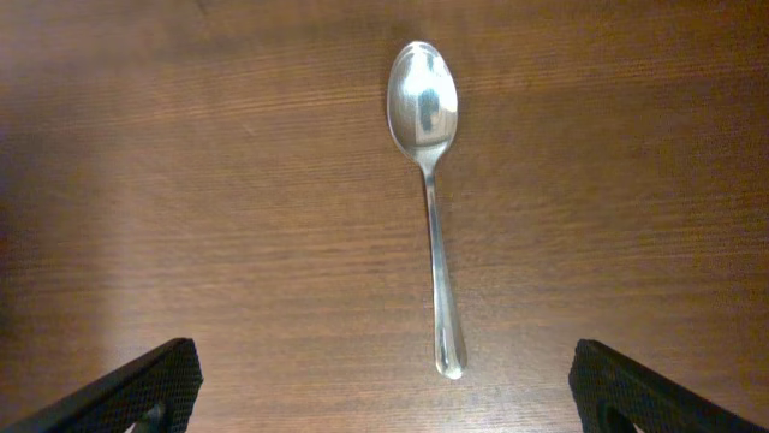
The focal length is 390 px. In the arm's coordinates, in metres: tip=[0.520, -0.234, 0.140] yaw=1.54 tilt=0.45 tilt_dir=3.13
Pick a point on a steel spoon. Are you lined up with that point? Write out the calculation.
Steel spoon: pixel (421, 88)
Going straight down, the gripper lands at: (384, 278)
Offset right in the image ≈ 0.021 m
Offset up in the image ≈ 0.111 m
Image right, in the arm's axes = (cos(yaw), sin(yaw)) = (cos(1.54), sin(1.54)) = (0.031, 1.000)
Image up, in the arm's axes = (-sin(yaw), cos(yaw)) = (-1.000, 0.031)
Move = offset right * image right + offset up * image up = 0.021 * (0.031, 1.000) + 0.111 * (-1.000, 0.031) = (-0.110, 0.024) m
New position = tip + move = (0.520, -0.234) + (-0.110, 0.024) = (0.410, -0.210) m
Distance to move = sqrt((-0.110)^2 + 0.024^2) = 0.113 m
Lined up (within 0.02 m)? 0.113 >= 0.02, so no
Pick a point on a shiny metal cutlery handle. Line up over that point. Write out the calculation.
Shiny metal cutlery handle: pixel (449, 340)
Going straight down, the gripper lands at: (384, 278)
Offset right in the image ≈ 0.039 m
Offset up in the image ≈ -0.038 m
Image right, in the arm's axes = (cos(yaw), sin(yaw)) = (cos(1.54), sin(1.54)) = (0.031, 1.000)
Image up, in the arm's axes = (-sin(yaw), cos(yaw)) = (-1.000, 0.031)
Move = offset right * image right + offset up * image up = 0.039 * (0.031, 1.000) + (-0.038) * (-1.000, 0.031) = (0.039, 0.038) m
New position = tip + move = (0.520, -0.234) + (0.039, 0.038) = (0.559, -0.196) m
Distance to move = sqrt(0.039^2 + 0.038^2) = 0.054 m
Lined up already (within 0.02 m)? 0.054 >= 0.02, so no
